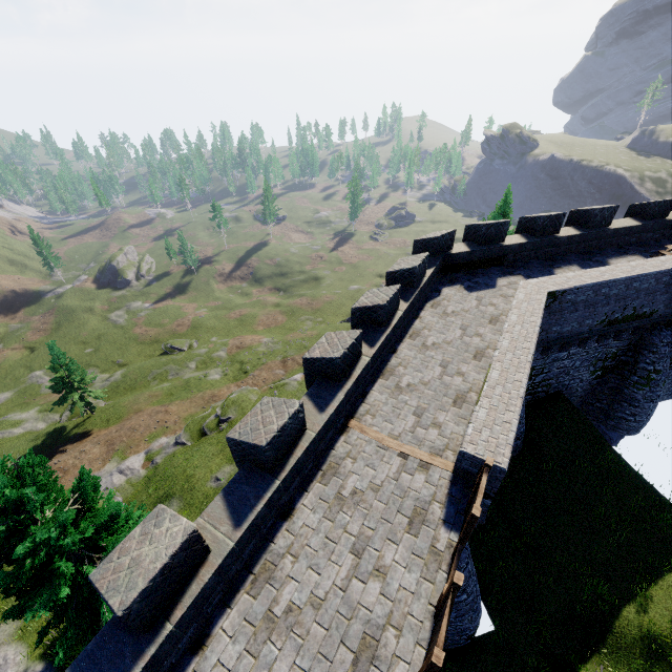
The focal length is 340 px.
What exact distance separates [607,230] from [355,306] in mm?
14479

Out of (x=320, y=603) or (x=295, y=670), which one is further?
(x=320, y=603)

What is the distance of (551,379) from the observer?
16922 millimetres

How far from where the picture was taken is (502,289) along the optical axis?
14555 mm

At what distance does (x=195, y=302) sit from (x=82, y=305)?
21.4 m

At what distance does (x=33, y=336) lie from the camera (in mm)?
60562

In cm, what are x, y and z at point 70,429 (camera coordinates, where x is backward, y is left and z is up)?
(-3694, 2915, -1033)

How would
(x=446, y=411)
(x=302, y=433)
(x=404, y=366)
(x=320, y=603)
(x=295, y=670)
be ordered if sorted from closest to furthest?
1. (x=295, y=670)
2. (x=320, y=603)
3. (x=302, y=433)
4. (x=446, y=411)
5. (x=404, y=366)

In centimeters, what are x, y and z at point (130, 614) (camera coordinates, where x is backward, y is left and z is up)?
(-471, 288, -391)

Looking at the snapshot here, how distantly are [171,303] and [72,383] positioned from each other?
117ft

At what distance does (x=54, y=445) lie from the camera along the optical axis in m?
35.3

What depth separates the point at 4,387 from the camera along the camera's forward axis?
162 feet

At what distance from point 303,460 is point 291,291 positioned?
6693cm

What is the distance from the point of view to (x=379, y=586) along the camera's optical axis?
6.38 metres

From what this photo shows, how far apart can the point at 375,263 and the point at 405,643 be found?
76.6m

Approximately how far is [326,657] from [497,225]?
1599 cm

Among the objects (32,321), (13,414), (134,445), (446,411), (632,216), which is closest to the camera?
(446,411)

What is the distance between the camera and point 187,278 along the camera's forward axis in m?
76.1

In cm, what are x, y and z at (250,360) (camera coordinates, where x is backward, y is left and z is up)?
(-4591, 1169, -337)

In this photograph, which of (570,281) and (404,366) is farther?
(570,281)

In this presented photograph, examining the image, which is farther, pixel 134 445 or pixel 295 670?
pixel 134 445

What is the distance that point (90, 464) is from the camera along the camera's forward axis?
3159 cm

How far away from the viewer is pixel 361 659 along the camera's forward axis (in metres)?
5.60
